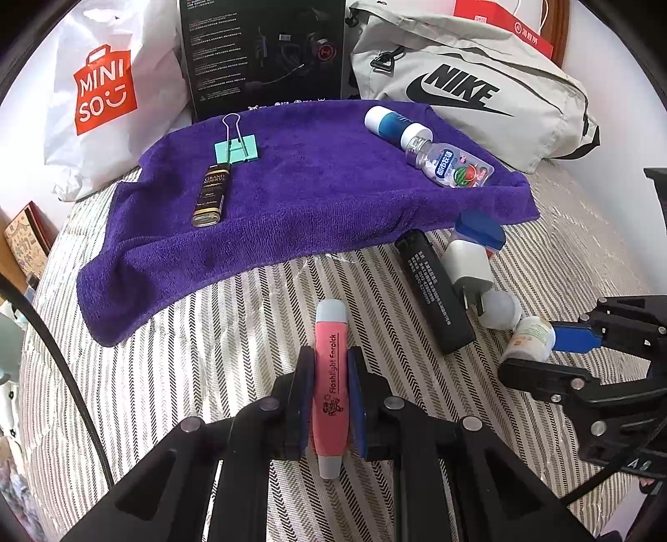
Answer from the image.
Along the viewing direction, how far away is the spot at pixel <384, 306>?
Approximately 144 mm
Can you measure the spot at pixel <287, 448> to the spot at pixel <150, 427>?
Approximately 96 mm
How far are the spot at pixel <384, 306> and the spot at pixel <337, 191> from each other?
Approximately 103 mm
